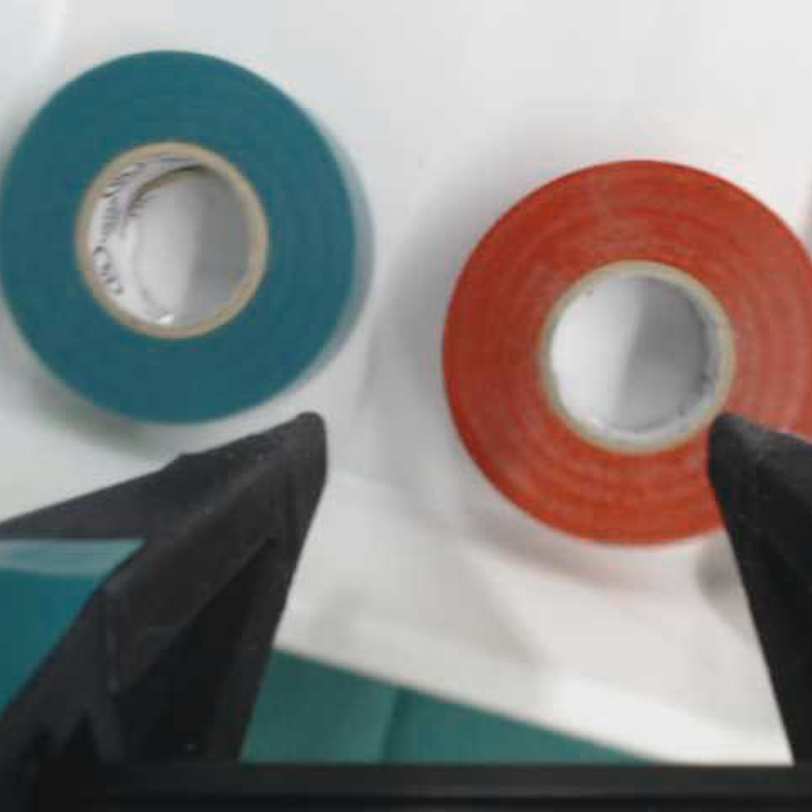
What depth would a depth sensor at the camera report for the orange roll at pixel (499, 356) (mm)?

202

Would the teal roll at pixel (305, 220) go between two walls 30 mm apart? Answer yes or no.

No.

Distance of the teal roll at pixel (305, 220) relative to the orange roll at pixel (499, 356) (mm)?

45

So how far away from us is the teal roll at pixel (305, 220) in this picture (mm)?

205

